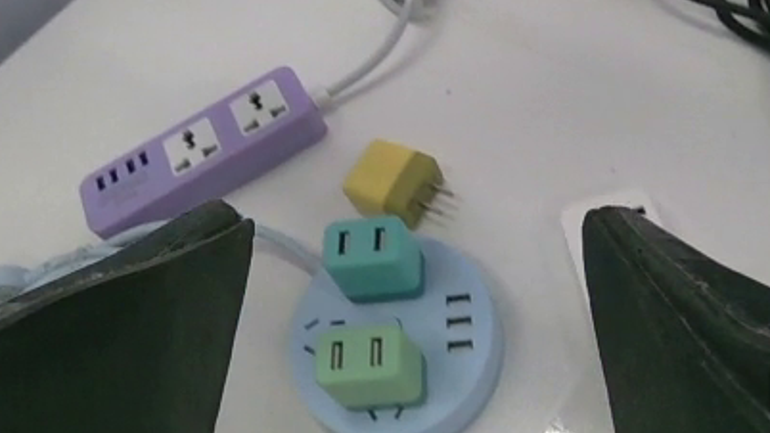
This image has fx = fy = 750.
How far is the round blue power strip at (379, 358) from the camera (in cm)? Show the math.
True size ≈ 10.4 cm
Edges: (298, 386), (498, 319)
Size in pixels = √((498 − 298)² + (386 − 319)²) = 211 px
Depth = focal length × true size / size in pixels = 750 × 10.4 / 211 = 37.0 cm
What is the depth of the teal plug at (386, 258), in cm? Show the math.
True size ≈ 4.8 cm
Edges: (325, 263), (422, 256)
Size in pixels = √((422 − 325)² + (263 − 256)²) = 97 px
Depth = focal length × true size / size in pixels = 750 × 4.8 / 97 = 37.1 cm
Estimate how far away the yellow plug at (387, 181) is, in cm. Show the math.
True size ≈ 5.1 cm
Edges: (351, 172), (436, 194)
Size in pixels = √((436 − 351)² + (194 − 172)²) = 88 px
Depth = focal length × true size / size in pixels = 750 × 5.1 / 88 = 43.5 cm
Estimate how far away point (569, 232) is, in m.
0.412
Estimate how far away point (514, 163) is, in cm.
44.9
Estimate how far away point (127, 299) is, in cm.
9.3
